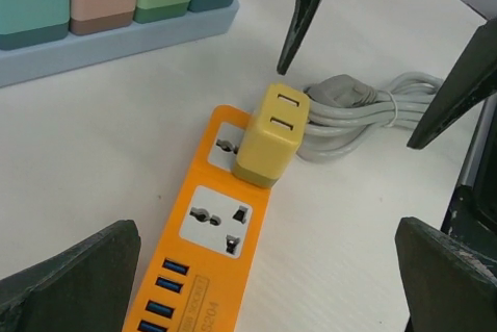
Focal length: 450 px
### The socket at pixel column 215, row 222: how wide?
33 mm

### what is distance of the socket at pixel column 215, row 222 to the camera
244 mm

